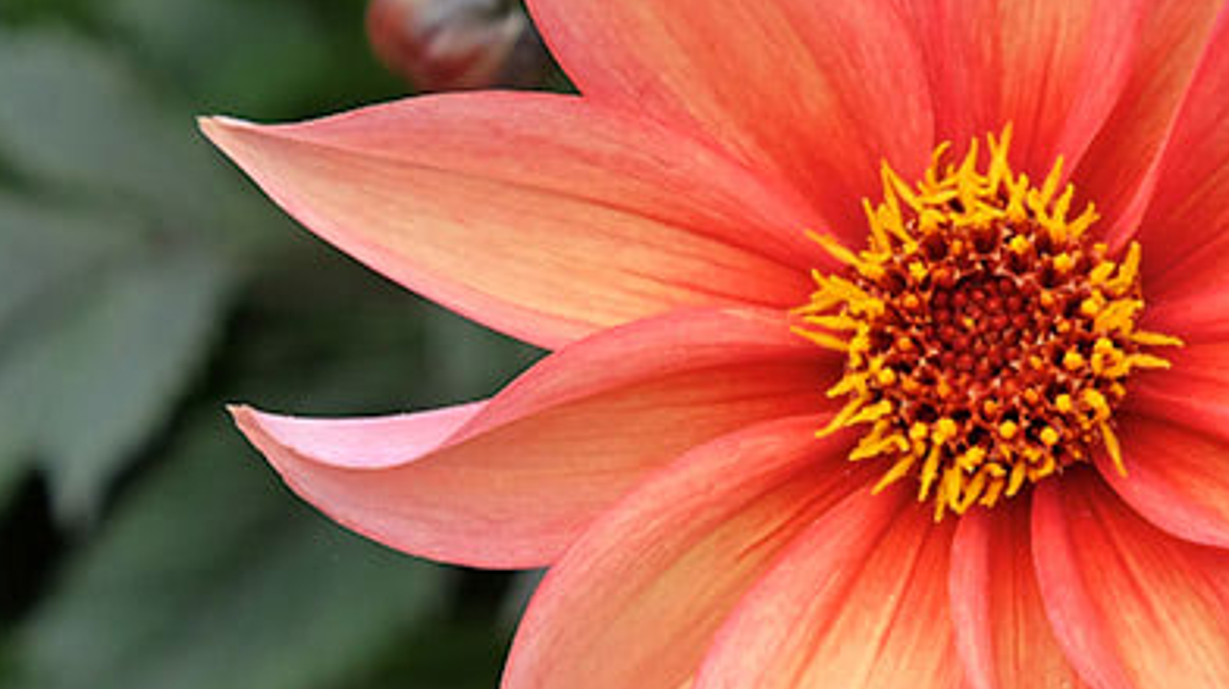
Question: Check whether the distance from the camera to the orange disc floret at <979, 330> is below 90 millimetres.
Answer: No

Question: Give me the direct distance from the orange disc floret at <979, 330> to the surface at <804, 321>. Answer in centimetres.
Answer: My estimate is 1.1 centimetres.

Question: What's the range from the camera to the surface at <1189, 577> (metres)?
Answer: I'd estimate 0.200 metres.

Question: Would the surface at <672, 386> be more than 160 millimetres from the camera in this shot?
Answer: Yes

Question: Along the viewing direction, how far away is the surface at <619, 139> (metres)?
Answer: Depth: 0.199 metres.

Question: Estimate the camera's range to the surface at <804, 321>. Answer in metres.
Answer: The camera is 0.210 metres from the surface at <804, 321>.

